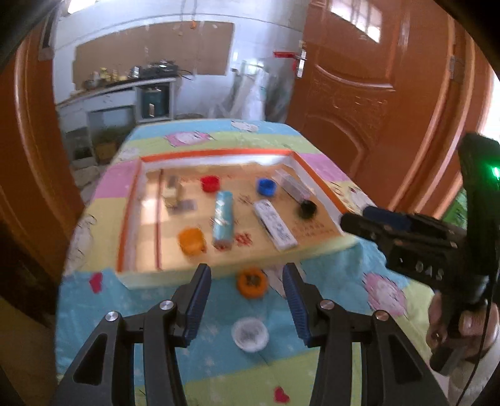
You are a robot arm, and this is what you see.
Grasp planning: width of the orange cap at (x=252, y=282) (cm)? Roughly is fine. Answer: I'd estimate 3 cm.
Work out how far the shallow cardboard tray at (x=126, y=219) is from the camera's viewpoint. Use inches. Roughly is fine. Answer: 8 in or so.
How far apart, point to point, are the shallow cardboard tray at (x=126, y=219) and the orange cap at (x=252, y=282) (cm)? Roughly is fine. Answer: Looks like 16 cm.
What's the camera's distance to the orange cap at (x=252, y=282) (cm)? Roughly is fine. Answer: Approximately 18 cm.
